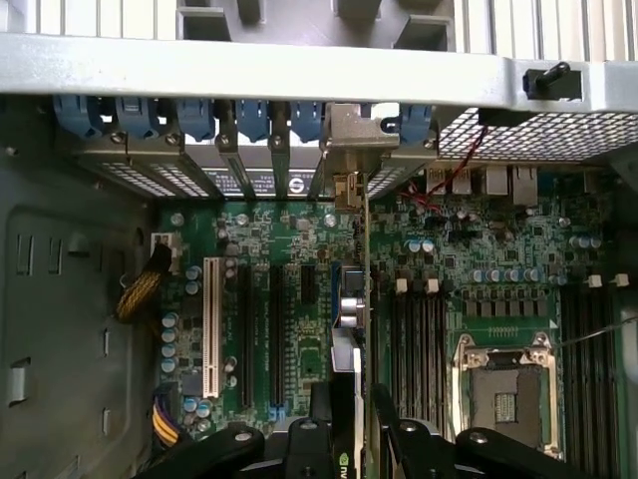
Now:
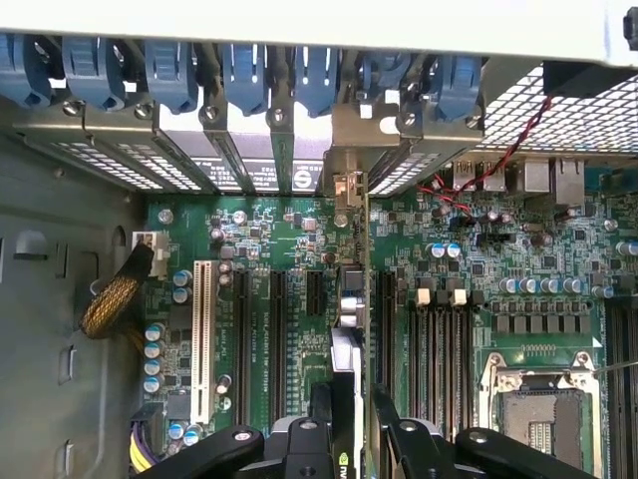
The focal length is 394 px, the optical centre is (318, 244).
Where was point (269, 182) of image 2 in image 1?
[267, 188]
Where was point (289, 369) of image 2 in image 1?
[287, 351]
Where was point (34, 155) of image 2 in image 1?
[80, 172]
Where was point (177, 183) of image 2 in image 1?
[189, 191]
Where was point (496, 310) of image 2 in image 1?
[466, 297]
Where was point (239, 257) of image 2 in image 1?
[242, 254]
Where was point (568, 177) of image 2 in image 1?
[523, 181]
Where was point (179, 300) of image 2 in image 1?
[191, 292]
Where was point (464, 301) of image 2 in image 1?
[436, 289]
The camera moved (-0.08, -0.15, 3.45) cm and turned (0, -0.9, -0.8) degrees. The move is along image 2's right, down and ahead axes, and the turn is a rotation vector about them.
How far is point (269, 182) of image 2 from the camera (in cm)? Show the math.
In image 1: (267, 188)
Lens distortion: small
Corrected for the turn = (267, 188) rotated by (0, 0.9, 0.8) degrees = (274, 187)
Parallax in x = 274 - 269 = 5 px, too small to triangulate
Estimated depth ≈ 19.6 cm
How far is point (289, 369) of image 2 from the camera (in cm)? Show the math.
In image 1: (287, 351)
Lens distortion: small
Corrected for the turn = (287, 351) rotated by (0, 0.9, 0.8) degrees = (292, 350)
Parallax in y = 350 - 369 = -19 px
Pixels from centre = 350 - 244 = 106 px
Depth = (focal length · move down - pixels from centre · move ahead) / parallax = (394 · (-0.15) - 106 · 3.45) / (-19) = (-59.1 - 365.7) / (-19) = -424.8 / (-19) = 22.4 cm
